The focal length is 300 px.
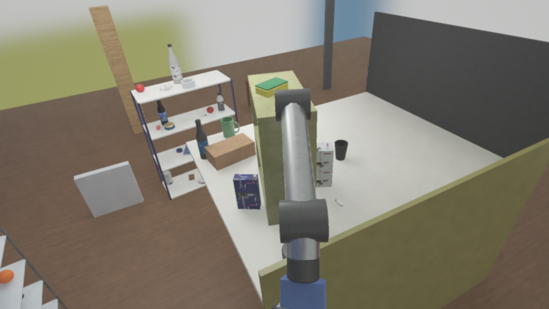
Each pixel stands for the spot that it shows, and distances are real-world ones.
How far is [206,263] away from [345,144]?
1.27m

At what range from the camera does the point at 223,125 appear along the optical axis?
182.8 cm

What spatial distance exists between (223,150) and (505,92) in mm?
1401

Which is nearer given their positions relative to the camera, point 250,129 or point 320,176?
point 320,176

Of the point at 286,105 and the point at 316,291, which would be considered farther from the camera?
the point at 286,105

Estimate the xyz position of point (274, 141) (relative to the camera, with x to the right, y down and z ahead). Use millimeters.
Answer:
(-1, -45, 1038)

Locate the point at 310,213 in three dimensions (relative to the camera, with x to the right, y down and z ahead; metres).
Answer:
(0.069, 0.114, 0.588)

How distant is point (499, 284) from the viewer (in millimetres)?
1843

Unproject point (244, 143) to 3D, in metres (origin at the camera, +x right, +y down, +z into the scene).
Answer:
(-0.161, -0.058, 1.646)

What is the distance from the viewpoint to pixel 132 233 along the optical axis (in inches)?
93.24

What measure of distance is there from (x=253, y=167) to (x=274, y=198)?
449mm

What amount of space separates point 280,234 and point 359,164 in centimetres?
108.1

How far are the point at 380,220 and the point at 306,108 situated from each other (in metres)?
0.45

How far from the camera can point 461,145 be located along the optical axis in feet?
5.43

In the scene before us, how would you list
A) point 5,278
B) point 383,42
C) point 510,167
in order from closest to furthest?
1. point 510,167
2. point 5,278
3. point 383,42

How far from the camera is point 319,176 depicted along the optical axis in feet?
4.61

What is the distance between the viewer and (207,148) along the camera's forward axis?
162.8 centimetres

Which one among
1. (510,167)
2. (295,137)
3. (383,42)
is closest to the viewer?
(295,137)

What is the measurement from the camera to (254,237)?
1.21 metres

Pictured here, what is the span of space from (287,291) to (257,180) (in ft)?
2.29

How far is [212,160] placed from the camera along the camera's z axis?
1605mm

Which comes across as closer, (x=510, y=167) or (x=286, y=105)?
(x=286, y=105)

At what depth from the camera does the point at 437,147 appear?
5.430 feet
